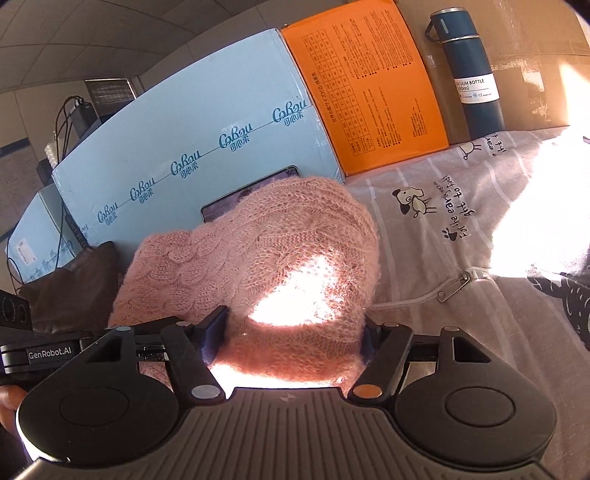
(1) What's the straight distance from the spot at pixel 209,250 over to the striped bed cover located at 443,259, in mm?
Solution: Close to 159 millimetres.
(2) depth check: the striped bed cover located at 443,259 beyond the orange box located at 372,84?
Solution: no
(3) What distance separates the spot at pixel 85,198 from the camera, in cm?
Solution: Maybe 37.5 centimetres.
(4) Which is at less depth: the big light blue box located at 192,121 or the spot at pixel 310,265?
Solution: The nearer one is the spot at pixel 310,265.
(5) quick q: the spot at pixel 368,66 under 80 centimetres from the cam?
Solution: yes
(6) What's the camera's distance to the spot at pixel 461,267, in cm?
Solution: Estimated at 15.3 centimetres.
